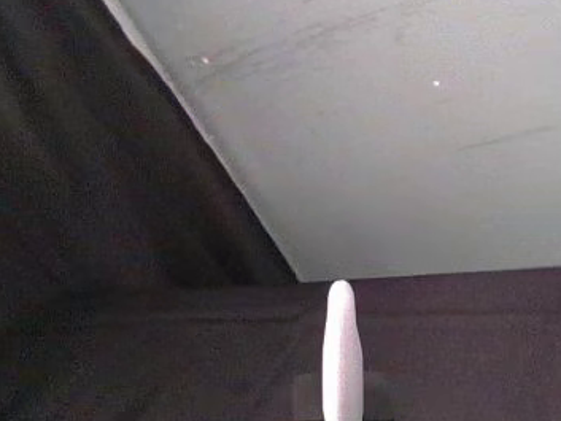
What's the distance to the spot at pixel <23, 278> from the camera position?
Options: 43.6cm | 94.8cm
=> 94.8cm
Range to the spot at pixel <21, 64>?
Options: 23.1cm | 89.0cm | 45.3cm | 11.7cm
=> 89.0cm
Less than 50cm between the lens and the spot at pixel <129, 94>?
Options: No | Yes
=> No
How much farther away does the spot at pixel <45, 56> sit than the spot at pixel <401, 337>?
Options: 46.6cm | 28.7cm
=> 46.6cm
